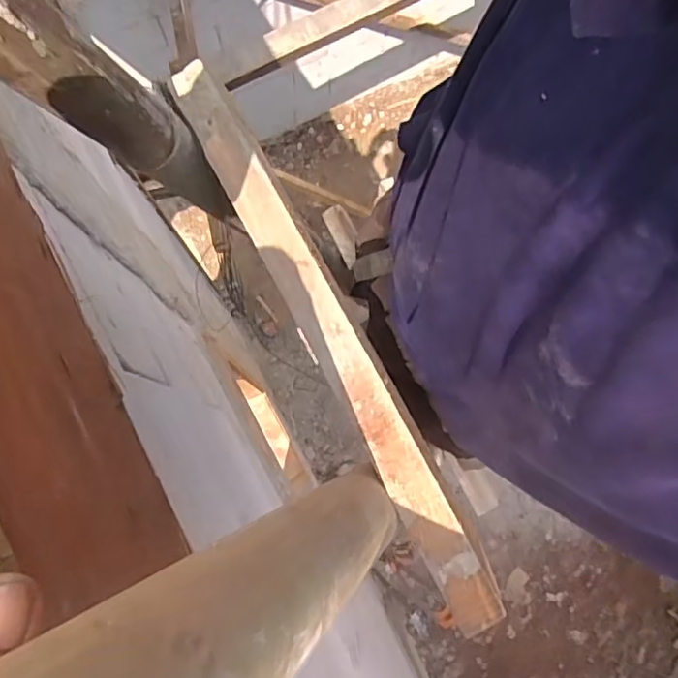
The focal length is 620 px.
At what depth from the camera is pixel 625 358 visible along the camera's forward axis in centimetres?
22.8

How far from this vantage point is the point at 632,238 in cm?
21.3

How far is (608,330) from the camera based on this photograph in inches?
9.16

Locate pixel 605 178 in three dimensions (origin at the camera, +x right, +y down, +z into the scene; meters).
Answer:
(0.094, -0.056, 0.217)

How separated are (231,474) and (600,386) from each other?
1.189 m

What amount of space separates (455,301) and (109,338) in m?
0.436

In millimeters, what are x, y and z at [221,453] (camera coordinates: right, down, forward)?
(-255, 249, 1340)

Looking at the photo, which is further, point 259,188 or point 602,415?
point 259,188

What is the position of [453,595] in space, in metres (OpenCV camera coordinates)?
(0.083, 0.186, 0.448)

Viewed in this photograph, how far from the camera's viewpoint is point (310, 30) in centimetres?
223.1

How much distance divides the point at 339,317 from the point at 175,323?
0.872 m

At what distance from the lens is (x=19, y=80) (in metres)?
0.349

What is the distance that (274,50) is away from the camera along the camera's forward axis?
7.365 ft

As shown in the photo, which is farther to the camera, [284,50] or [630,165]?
[284,50]

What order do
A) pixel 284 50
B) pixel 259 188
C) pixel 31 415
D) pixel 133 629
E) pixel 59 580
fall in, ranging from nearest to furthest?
pixel 133 629 → pixel 59 580 → pixel 31 415 → pixel 259 188 → pixel 284 50

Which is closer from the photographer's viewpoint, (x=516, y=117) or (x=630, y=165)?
(x=630, y=165)

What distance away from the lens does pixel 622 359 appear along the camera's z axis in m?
0.229

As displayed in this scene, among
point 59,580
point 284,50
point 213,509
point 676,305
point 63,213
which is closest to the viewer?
point 676,305

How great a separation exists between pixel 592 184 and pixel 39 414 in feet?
1.003

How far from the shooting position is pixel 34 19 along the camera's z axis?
328 mm

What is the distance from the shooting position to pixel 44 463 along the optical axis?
0.325m

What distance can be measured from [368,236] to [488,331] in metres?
0.407

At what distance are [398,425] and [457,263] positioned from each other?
0.152 meters
